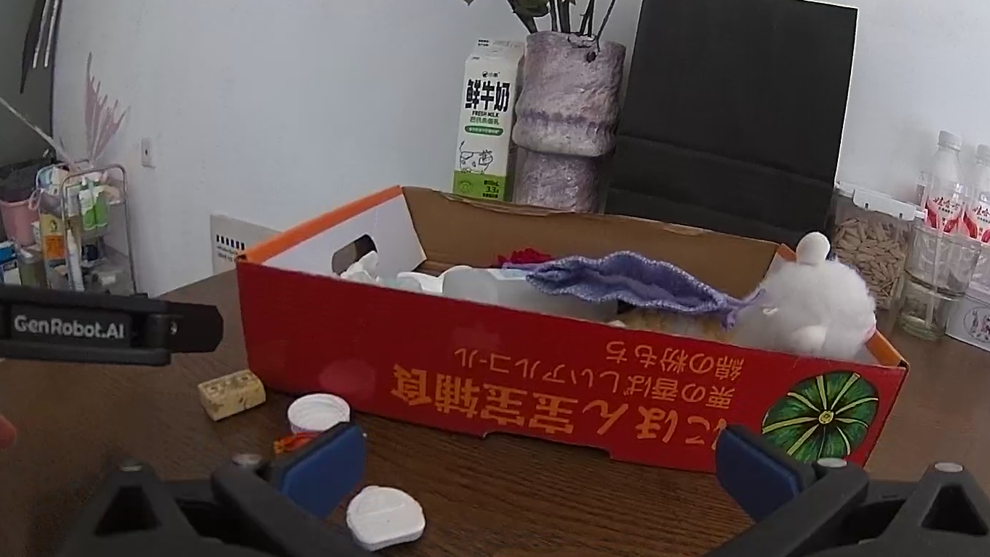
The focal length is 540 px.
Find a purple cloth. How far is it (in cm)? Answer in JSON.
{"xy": [614, 277], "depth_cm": 23.1}
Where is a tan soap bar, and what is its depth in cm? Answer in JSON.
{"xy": [232, 395], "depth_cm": 23.0}
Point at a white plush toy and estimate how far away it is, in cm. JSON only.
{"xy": [824, 306], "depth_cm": 20.0}
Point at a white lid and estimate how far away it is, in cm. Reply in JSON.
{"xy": [384, 516], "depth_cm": 17.8}
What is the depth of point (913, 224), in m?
0.488
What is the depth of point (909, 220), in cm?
48.7
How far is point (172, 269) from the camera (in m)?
1.285
